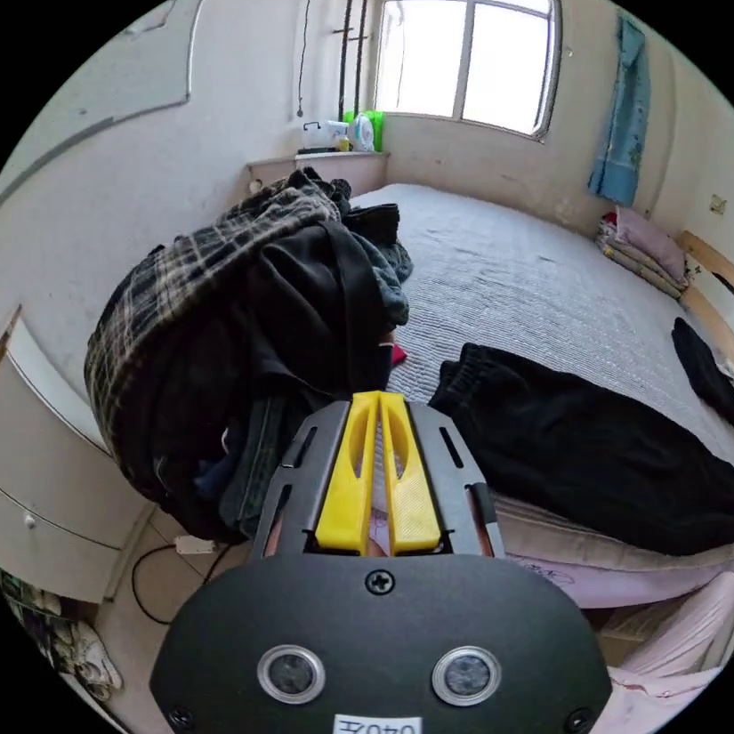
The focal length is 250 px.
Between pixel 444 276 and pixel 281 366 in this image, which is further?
pixel 444 276

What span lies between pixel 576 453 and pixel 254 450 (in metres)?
0.424

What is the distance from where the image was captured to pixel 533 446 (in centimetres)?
28.6

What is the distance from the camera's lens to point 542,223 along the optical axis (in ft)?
4.758

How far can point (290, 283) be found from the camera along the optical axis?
25.2 cm

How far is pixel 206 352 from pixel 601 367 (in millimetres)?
767

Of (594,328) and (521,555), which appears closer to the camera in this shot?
(521,555)

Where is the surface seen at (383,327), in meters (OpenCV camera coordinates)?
(0.019, -0.045, 0.284)

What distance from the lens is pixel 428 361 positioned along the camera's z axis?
0.425 m

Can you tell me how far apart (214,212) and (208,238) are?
3.278 ft

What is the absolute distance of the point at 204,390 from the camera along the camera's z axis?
24.8cm

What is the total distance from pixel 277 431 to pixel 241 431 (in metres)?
0.038

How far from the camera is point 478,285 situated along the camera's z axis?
2.128 ft

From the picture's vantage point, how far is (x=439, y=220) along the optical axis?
1107 millimetres

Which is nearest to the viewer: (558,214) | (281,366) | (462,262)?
(281,366)

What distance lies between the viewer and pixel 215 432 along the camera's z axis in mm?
237

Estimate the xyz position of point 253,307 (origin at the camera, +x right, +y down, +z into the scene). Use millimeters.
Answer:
(-124, -66, 255)

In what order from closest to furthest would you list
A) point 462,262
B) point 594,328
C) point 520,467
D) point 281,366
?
point 281,366 → point 520,467 → point 594,328 → point 462,262

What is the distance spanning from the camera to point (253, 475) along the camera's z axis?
218 mm

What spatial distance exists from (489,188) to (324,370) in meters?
2.374

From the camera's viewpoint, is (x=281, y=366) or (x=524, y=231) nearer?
(x=281, y=366)

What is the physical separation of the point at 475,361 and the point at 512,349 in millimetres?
163

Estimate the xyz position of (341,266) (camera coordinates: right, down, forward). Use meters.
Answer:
(-0.030, -0.113, 0.271)
